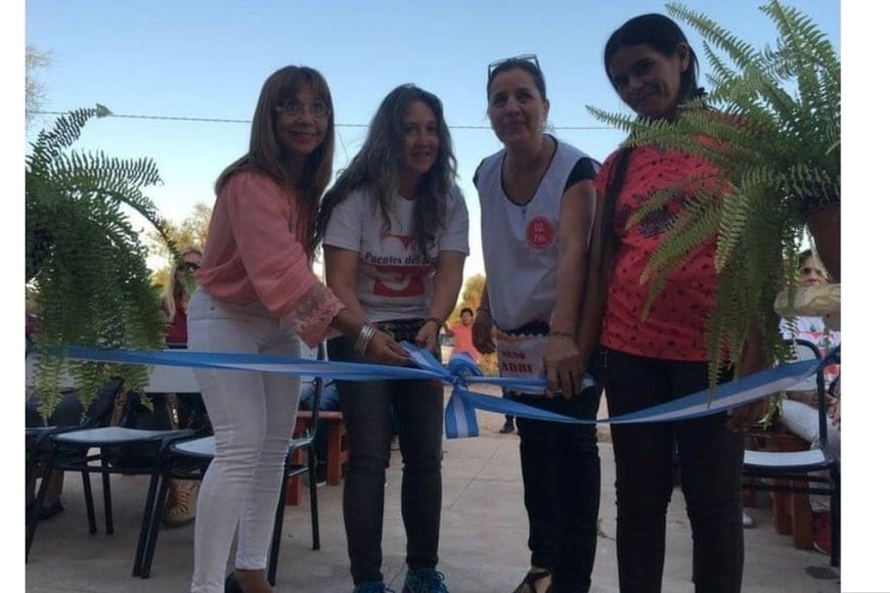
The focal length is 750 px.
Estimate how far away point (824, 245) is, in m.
1.229
